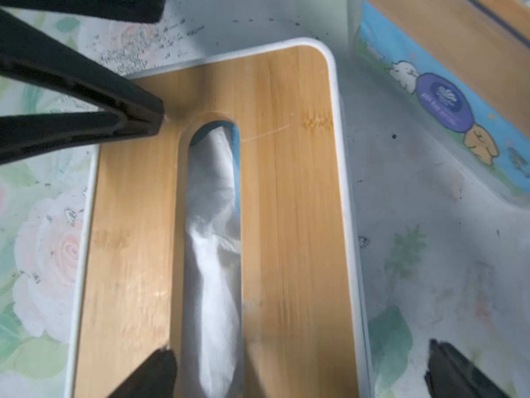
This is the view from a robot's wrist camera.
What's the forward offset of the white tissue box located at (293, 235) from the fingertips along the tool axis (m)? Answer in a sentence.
In the pointing direction, the distance still to close between the jaws and the white tissue box located at (293, 235) is 0.034 m.
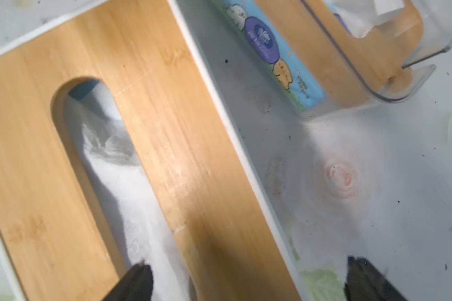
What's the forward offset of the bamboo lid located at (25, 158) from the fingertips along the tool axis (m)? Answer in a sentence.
In the pointing direction, the distance still to close between the jaws and the bamboo lid located at (25, 158) is 0.046 m.
